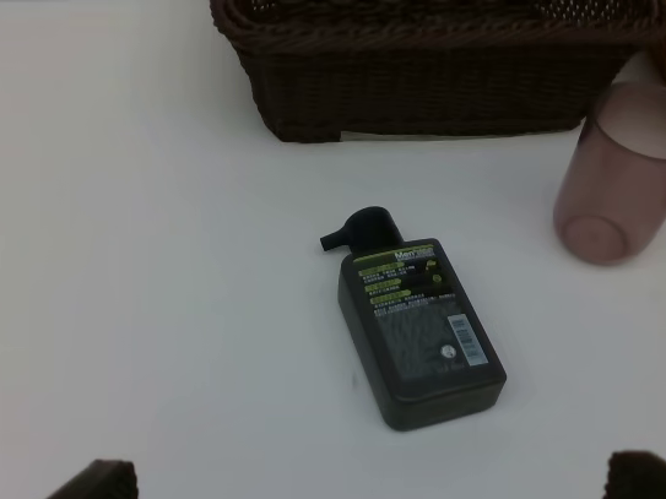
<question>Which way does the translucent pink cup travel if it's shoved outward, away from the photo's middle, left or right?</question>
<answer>Right.</answer>
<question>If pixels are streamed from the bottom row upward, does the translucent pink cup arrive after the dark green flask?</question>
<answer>Yes.</answer>
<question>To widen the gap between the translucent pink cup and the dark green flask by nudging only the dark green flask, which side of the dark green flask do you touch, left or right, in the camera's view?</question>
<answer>Right.</answer>
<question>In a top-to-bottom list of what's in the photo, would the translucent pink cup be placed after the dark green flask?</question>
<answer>No.</answer>
